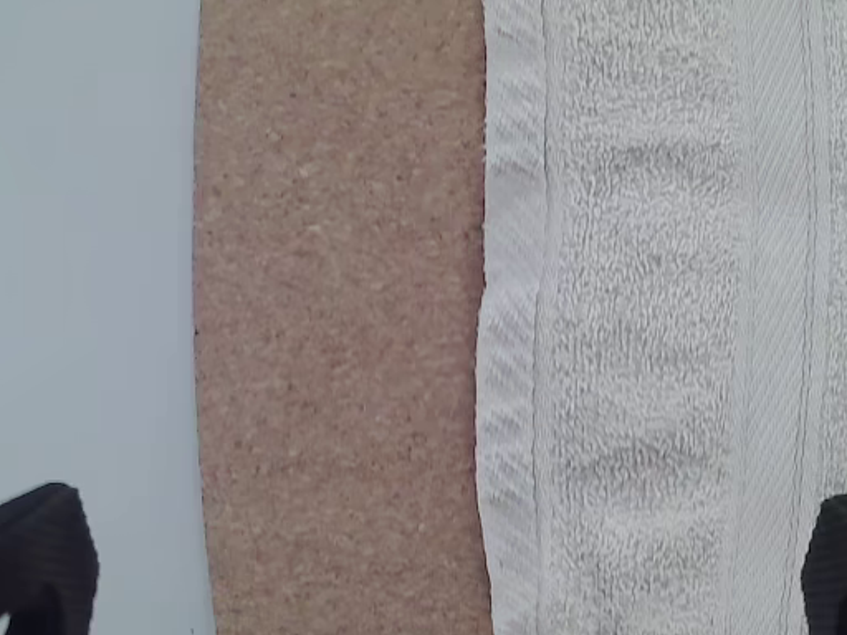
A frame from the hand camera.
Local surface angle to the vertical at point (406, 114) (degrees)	86°
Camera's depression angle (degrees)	87°
